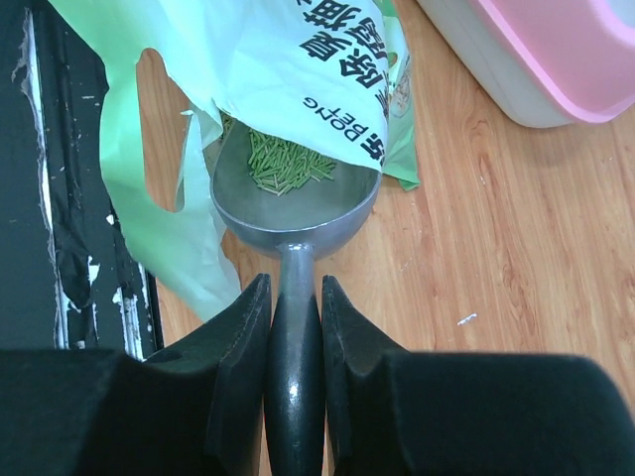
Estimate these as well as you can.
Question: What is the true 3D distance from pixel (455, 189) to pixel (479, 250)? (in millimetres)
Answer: 71

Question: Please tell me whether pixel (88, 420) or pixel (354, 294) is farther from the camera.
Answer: pixel (354, 294)

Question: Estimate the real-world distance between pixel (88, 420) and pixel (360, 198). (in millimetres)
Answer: 162

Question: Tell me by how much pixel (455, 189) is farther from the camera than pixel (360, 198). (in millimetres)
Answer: 236

